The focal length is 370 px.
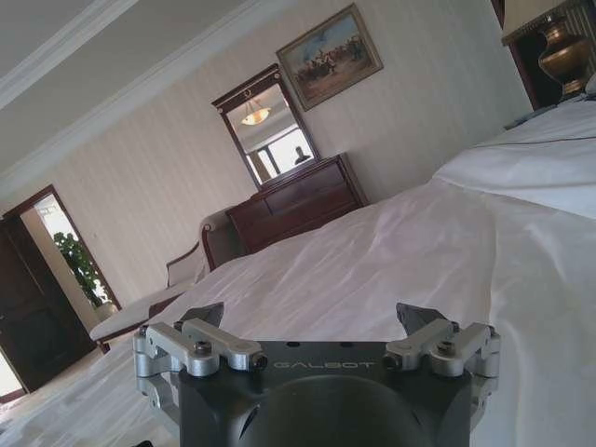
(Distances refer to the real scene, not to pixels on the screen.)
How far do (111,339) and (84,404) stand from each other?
352.9 centimetres

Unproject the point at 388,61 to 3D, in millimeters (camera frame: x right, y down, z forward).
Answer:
(821, -1437, 3132)

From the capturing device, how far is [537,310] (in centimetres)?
37.8

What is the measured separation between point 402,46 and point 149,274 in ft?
11.54

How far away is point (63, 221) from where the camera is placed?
4452 mm

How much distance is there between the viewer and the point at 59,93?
3.17 metres

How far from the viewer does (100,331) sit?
11.836 feet

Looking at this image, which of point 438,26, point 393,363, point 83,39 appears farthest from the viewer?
point 438,26

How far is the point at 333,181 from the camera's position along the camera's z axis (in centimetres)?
300.8

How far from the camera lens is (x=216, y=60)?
3475mm

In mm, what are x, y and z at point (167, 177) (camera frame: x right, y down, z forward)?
(-1350, -538, 3879)

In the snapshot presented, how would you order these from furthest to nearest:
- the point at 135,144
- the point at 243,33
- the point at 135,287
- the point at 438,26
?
the point at 135,287 > the point at 135,144 > the point at 243,33 > the point at 438,26

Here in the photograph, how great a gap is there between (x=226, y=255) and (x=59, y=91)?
2037 millimetres

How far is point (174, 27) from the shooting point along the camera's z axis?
3.06 metres

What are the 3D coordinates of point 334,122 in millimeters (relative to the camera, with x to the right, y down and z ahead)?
(378, -972, 3357)

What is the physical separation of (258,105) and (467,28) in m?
1.88

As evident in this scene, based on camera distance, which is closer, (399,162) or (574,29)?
(574,29)

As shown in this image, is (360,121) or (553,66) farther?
(360,121)

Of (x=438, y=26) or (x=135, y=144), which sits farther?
(x=135, y=144)

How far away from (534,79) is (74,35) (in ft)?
11.49

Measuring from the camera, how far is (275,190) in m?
3.14

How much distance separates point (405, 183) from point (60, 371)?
4.46 m

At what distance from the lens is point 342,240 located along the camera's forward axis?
3.651 feet
